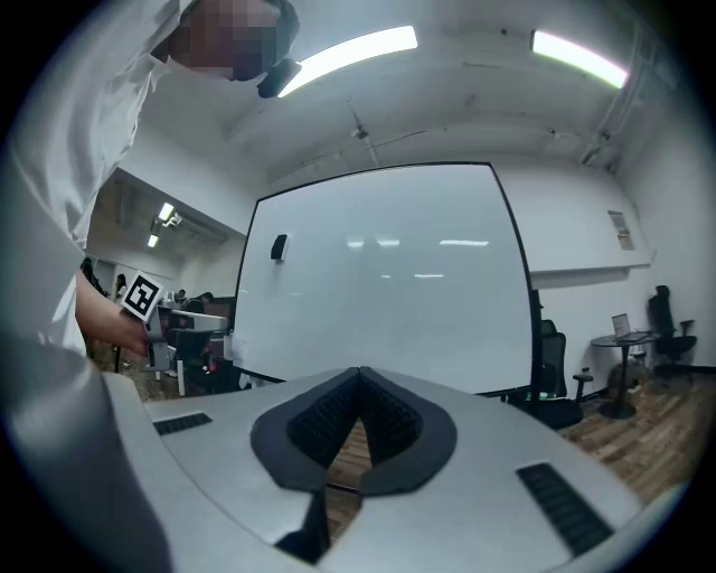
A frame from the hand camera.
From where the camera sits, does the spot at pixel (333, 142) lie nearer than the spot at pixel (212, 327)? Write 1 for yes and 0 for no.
0
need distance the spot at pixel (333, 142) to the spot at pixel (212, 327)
2.557 m
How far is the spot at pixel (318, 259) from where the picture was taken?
0.590 m
